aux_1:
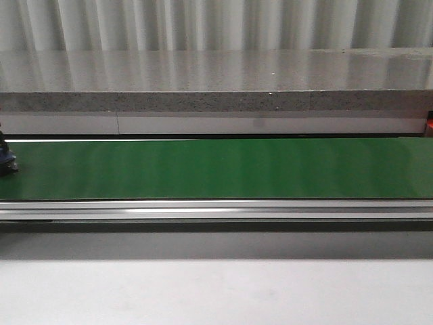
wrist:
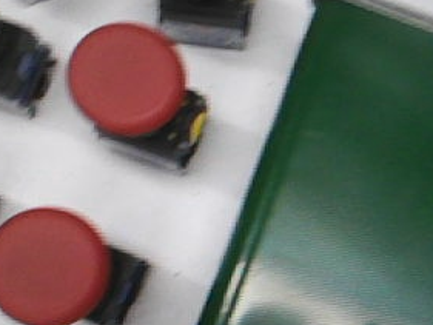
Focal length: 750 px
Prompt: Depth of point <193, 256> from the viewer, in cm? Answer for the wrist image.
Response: 30.8 cm.

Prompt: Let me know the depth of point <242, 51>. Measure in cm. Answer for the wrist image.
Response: 32.5 cm.

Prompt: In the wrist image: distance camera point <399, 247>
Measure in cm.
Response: 23.6 cm.

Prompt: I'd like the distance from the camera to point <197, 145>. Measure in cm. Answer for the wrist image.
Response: 31.5 cm.

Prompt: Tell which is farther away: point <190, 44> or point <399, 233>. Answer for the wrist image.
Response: Point <190, 44>.

